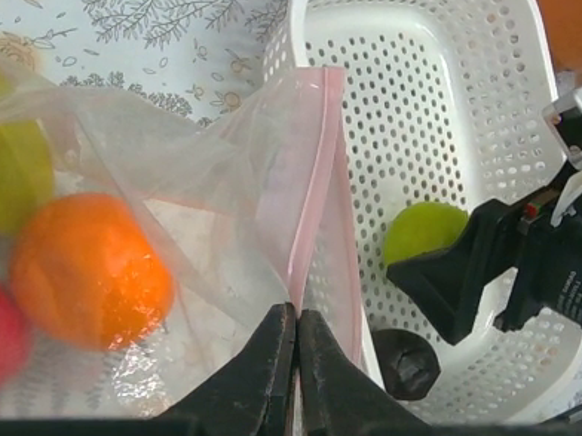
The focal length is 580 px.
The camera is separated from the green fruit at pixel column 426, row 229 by 43.0 centimeters.
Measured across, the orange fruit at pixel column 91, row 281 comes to 6.8 centimeters.
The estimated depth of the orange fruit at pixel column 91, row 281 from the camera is 28.2 centimeters.
